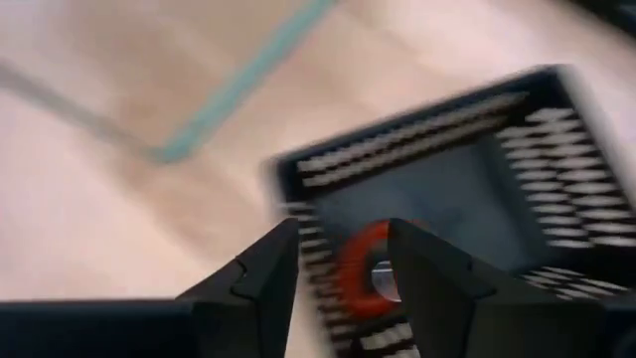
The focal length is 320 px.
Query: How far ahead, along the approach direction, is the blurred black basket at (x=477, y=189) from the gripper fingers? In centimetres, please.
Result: 8.7
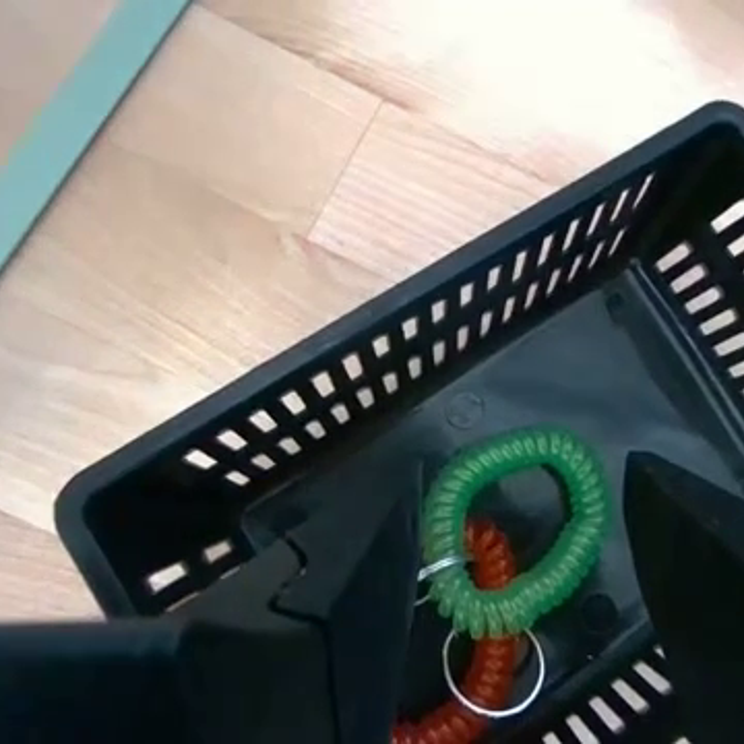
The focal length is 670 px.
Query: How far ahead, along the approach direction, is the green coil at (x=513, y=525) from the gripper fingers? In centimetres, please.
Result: 5.2
